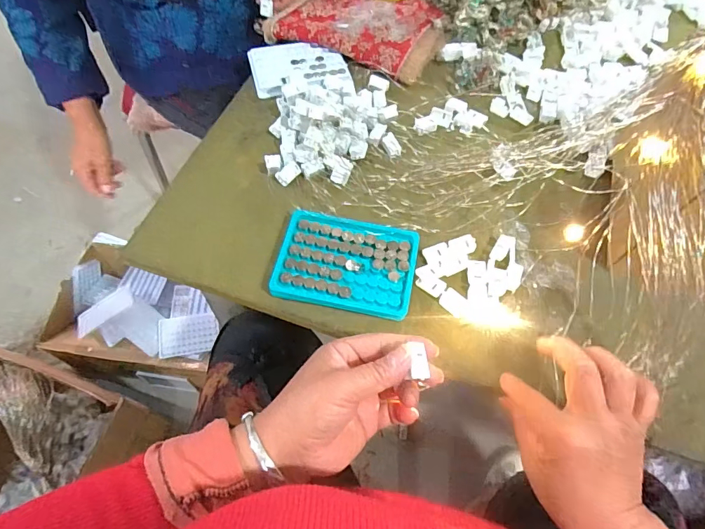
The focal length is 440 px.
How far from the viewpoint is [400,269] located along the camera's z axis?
0.427 meters

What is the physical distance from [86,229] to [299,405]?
1358 mm

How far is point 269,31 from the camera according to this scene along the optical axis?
627mm

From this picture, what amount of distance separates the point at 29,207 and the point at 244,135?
1266 millimetres

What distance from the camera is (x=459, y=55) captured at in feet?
1.998

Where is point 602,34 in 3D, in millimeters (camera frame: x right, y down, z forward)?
(370, -341, 656)

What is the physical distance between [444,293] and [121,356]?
85.3 cm

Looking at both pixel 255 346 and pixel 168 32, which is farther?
pixel 168 32

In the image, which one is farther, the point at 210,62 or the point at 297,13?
the point at 210,62

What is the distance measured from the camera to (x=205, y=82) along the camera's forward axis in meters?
0.806

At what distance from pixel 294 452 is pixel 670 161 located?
37.0cm

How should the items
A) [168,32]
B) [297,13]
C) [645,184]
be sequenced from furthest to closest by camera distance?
[168,32], [297,13], [645,184]

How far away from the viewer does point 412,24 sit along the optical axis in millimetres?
631

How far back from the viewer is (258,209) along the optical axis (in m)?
0.488

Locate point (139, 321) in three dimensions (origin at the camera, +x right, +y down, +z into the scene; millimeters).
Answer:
(-498, 134, 1017)

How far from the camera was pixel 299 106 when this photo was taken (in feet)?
1.601

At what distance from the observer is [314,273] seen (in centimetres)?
42.4

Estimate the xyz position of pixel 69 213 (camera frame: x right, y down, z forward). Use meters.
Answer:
(-0.905, -0.162, 1.387)

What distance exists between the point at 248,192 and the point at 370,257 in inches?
6.65

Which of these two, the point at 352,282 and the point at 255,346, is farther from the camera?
the point at 255,346

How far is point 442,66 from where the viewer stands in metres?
0.616

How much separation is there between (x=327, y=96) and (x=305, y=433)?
0.401 metres

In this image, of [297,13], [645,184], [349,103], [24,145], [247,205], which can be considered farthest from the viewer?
[24,145]
